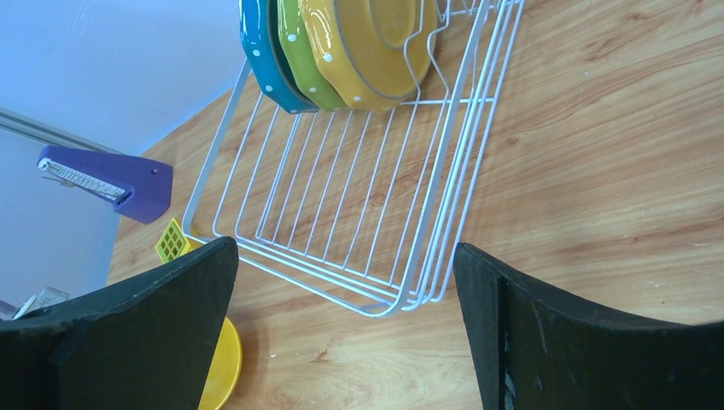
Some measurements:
In the camera view, which horizontal direction from the green plate @ (312, 84) is the gripper in?
Right.

Is the blue plate @ (259, 33) to the left or right of the gripper in the image?
Left.

Is the gripper pointing at the yellow plate @ (360, 30) with an error of more than 0.7cm?
Yes.

Does a forward translation of 20cm carry the gripper's fingertips past the point level with the blue plate @ (259, 33)?
No.

